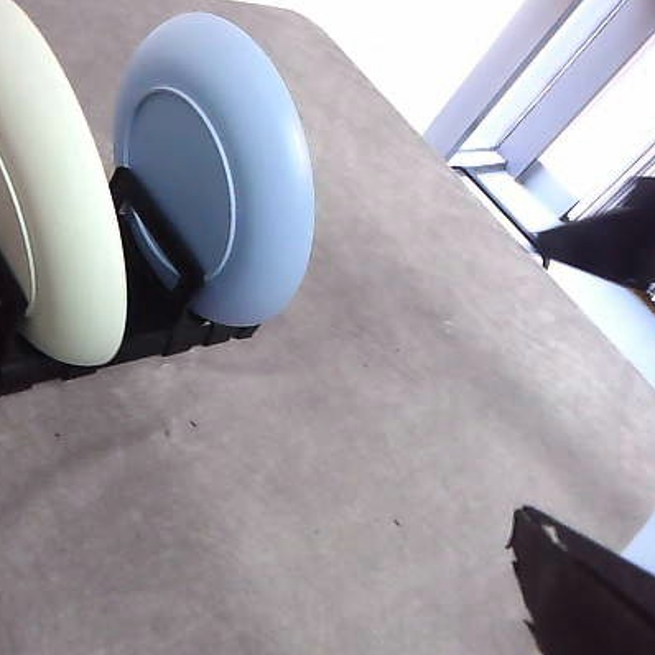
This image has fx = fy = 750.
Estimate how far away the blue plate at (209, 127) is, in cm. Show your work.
Actual span ≈ 18.3 cm
Edge pixels: (153, 32), (291, 297)
Apparent span = √((291 − 153)² + (297 − 32)²) = 299 px
Distance from the camera = focal length × actual span / apparent span = 750 × 18.3 / 299 = 45.9 cm
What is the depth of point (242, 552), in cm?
45.5
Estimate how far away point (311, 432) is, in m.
0.559
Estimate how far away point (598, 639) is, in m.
0.096
